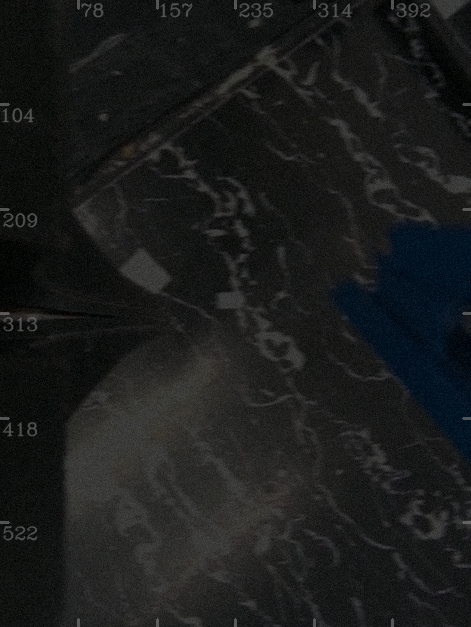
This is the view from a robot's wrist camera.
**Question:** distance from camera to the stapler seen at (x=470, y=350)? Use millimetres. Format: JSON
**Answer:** {"answer_mm": 128}

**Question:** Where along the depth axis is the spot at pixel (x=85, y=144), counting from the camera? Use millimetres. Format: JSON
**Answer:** {"answer_mm": 379}

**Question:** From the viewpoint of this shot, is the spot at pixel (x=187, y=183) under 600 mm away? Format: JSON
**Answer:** {"answer": true}

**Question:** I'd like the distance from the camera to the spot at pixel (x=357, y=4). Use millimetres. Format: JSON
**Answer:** {"answer_mm": 434}

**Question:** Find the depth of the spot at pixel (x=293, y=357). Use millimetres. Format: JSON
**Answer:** {"answer_mm": 404}

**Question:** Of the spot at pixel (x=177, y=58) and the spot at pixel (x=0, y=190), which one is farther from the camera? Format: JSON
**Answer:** {"answer": "spot at pixel (x=177, y=58)"}

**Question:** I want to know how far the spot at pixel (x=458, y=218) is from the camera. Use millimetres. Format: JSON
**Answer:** {"answer_mm": 446}

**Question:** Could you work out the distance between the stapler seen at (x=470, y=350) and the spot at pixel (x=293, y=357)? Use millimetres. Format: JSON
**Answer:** {"answer_mm": 278}

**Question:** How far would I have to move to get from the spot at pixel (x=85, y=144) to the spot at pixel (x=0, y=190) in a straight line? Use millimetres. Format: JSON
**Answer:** {"answer_mm": 381}

